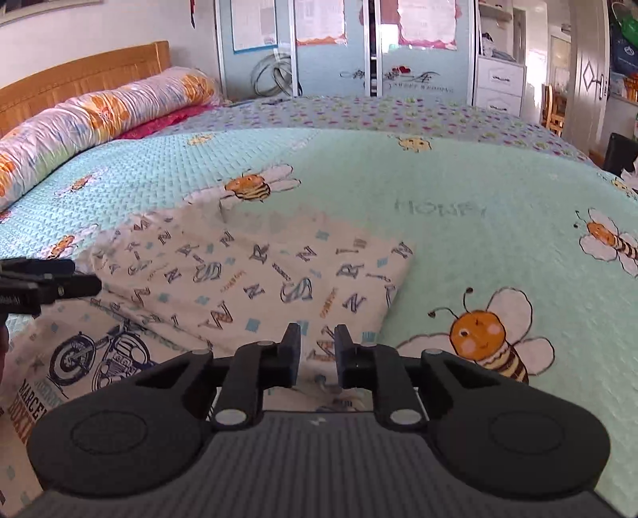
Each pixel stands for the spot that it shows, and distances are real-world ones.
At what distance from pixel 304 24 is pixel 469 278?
7.954ft

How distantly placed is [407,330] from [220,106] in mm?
1580

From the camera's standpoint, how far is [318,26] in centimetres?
177.0

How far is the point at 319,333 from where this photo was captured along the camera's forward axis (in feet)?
0.661

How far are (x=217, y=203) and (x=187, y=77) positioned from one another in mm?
1294

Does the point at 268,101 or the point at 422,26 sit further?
the point at 422,26

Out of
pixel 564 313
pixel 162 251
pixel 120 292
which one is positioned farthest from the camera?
pixel 162 251

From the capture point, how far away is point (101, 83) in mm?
1041

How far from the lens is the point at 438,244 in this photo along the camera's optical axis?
29.6 centimetres

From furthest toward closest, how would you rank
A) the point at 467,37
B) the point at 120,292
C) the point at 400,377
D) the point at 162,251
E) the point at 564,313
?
the point at 467,37 → the point at 162,251 → the point at 120,292 → the point at 564,313 → the point at 400,377

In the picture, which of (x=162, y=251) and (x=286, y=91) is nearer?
(x=162, y=251)

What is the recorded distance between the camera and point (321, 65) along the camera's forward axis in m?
1.978

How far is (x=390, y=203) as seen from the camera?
0.375 metres

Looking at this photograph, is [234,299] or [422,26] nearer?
[234,299]

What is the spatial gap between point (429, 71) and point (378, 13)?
58.3 cm

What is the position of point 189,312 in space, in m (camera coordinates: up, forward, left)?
(-0.042, 0.225, 0.108)

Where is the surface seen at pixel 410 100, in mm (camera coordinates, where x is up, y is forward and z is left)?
(721, 1158, -403)

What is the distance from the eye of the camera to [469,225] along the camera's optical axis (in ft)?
1.065

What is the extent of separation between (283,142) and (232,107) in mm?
871

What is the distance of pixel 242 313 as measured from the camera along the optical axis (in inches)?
8.76

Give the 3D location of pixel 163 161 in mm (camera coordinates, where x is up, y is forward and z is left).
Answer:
(241, 625, 385)

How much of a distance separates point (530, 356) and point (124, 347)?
0.321m

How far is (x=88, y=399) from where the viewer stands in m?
0.049
